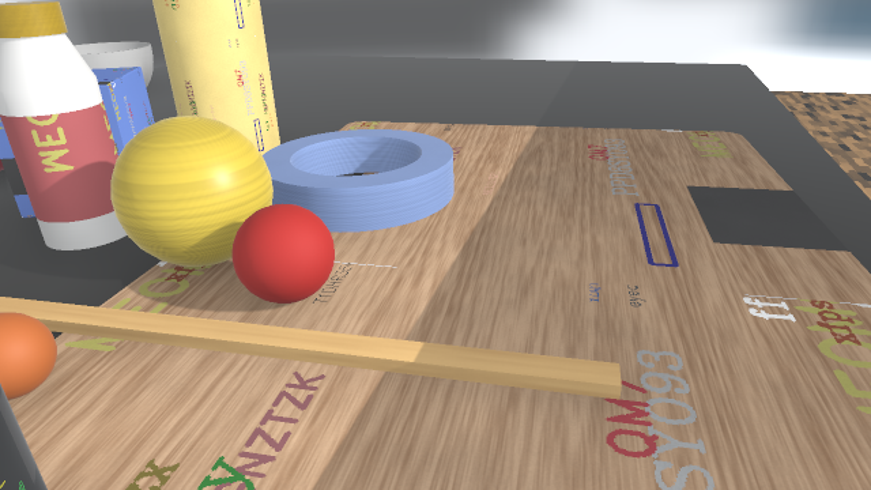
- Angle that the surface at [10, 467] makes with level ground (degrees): 90°
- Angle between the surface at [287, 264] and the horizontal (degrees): 77°
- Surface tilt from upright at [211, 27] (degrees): 0°
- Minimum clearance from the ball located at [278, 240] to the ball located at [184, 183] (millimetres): 8 mm
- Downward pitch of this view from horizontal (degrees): 26°
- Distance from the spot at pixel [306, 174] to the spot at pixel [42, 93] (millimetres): 121 mm
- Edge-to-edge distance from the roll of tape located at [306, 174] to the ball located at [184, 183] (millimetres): 14 mm
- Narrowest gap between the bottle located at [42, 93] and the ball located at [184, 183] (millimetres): 29 mm
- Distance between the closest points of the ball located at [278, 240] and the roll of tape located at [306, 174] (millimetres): 44 mm
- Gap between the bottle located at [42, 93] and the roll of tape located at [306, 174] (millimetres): 67 mm
